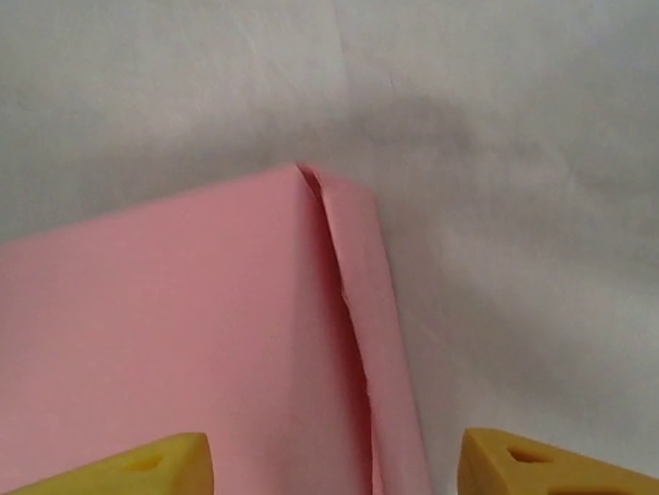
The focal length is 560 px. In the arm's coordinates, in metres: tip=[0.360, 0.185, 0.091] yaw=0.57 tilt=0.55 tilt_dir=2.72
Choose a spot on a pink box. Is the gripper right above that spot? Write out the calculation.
Pink box: pixel (226, 311)
Going straight down, the gripper lands at: (396, 391)
Gap right in the picture: about -0.033 m
Gap up in the picture: about 0.023 m
Picture right, in the arm's axes = (cos(yaw), sin(yaw)) = (cos(0.57), sin(0.57)) = (0.842, 0.540)
Picture up, in the arm's axes = (-sin(yaw), cos(yaw)) = (-0.540, 0.842)
Move = gap right * picture right + gap up * picture up = -0.033 * (0.842, 0.540) + 0.023 * (-0.540, 0.842) = (-0.040, 0.002) m
Goal = tip + move = (0.360, 0.185) + (-0.040, 0.002) = (0.320, 0.187) m
Distance to move = sqrt((-0.040)^2 + 0.002^2) = 0.040 m
Lined up (within 0.02 m)? 0.040 >= 0.02, so no
